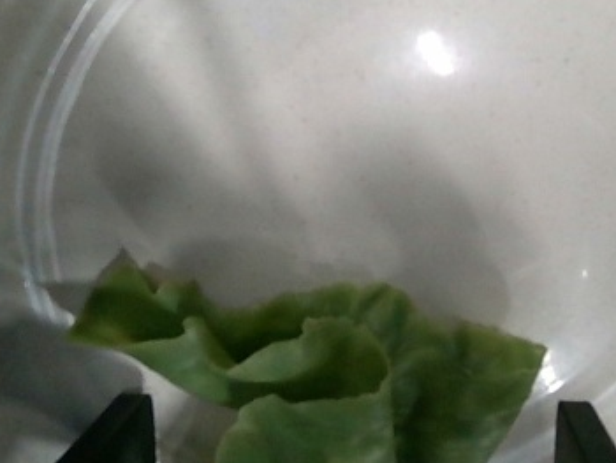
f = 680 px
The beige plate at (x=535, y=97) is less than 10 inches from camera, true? yes
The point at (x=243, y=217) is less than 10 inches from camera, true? yes
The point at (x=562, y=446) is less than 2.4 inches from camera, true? no
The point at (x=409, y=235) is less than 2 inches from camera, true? no
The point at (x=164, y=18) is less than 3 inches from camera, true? no
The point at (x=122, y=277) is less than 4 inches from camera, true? no
